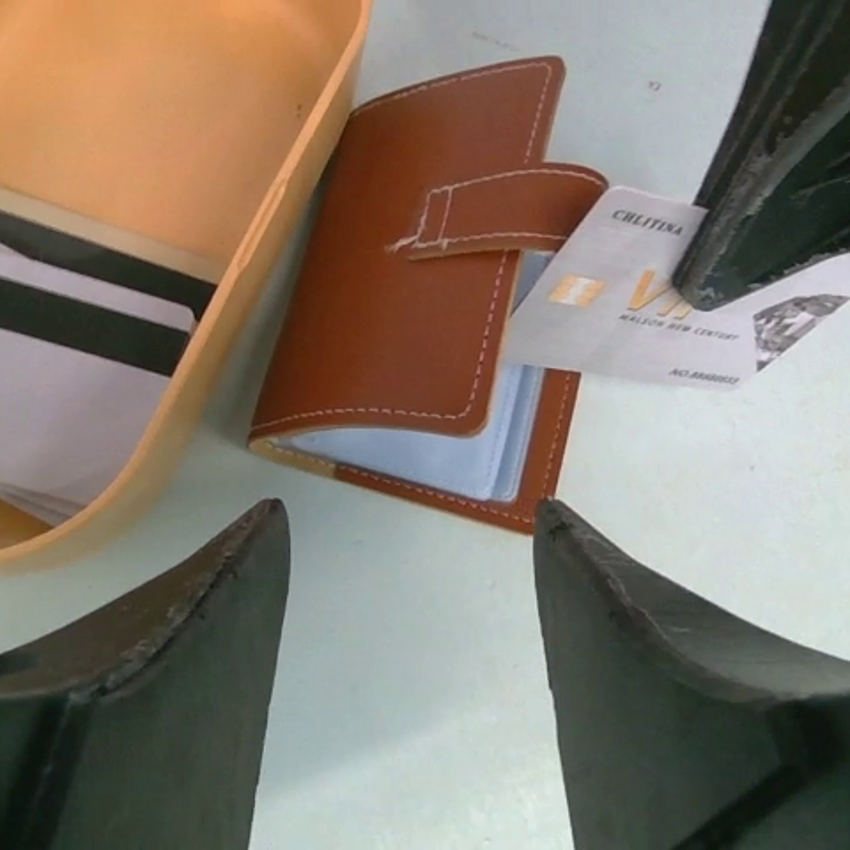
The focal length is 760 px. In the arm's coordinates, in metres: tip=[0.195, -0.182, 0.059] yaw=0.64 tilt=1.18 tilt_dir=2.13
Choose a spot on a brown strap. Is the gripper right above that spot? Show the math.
Brown strap: pixel (510, 211)
Going straight down, the gripper lands at: (372, 553)
Gap right in the picture: about 0.021 m
Gap up in the picture: about 0.064 m
Picture right, in the arm's axes = (cos(yaw), sin(yaw)) = (cos(0.64), sin(0.64)) = (0.802, 0.597)
Picture up, in the arm's axes = (-sin(yaw), cos(yaw)) = (-0.597, 0.802)
Move = gap right * picture right + gap up * picture up = 0.021 * (0.802, 0.597) + 0.064 * (-0.597, 0.802) = (-0.021, 0.064) m
Goal = tip + move = (0.195, -0.182) + (-0.021, 0.064) = (0.174, -0.118) m
Distance to move = sqrt((-0.021)^2 + 0.064^2) = 0.067 m
Lined up (within 0.02 m)? 0.067 >= 0.02, so no
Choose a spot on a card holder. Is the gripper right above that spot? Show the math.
Card holder: pixel (395, 411)
Going straight down, the gripper lands at: (372, 553)
Gap right in the picture: about -0.002 m
Gap up in the picture: about 0.023 m
Picture right, in the arm's axes = (cos(yaw), sin(yaw)) = (cos(0.64), sin(0.64)) = (0.802, 0.597)
Picture up, in the arm's axes = (-sin(yaw), cos(yaw)) = (-0.597, 0.802)
Move = gap right * picture right + gap up * picture up = -0.002 * (0.802, 0.597) + 0.023 * (-0.597, 0.802) = (-0.015, 0.017) m
Goal = tip + move = (0.195, -0.182) + (-0.015, 0.017) = (0.180, -0.165) m
Distance to move = sqrt((-0.015)^2 + 0.017^2) = 0.023 m
Lined up (within 0.02 m)? 0.023 >= 0.02, so no
